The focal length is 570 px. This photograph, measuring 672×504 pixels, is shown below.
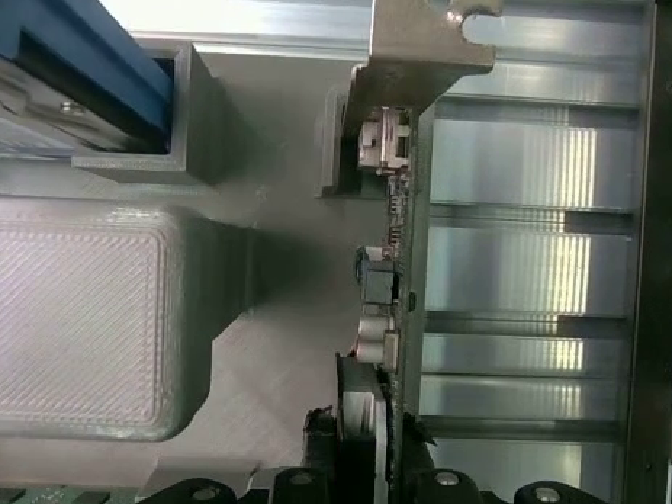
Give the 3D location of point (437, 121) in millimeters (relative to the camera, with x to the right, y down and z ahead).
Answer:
(37, -48, 210)

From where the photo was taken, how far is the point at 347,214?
20.4cm

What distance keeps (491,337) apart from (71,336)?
17.4cm

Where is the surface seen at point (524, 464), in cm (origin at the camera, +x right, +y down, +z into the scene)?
(7.1, 8.0, 21.3)

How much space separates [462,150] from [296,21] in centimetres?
7.6

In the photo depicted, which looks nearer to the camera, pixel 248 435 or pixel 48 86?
pixel 48 86

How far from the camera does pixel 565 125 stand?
210mm

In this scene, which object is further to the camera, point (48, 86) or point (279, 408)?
point (279, 408)

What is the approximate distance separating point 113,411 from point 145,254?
0.018 m

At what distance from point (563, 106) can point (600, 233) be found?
4.9cm

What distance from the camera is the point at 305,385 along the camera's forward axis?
20.5cm

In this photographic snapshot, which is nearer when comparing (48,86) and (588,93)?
(48,86)

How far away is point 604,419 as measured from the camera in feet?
0.697

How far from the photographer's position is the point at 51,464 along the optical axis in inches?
7.96

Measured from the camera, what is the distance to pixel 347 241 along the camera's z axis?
204 millimetres

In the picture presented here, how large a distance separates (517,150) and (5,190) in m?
0.184

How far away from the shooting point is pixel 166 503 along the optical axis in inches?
3.75

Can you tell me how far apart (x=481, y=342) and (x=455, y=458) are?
0.146 feet

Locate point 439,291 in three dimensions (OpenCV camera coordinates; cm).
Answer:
(3.8, 1.5, 21.1)

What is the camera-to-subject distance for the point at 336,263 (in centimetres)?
20.4

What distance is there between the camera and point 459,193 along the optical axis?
210mm
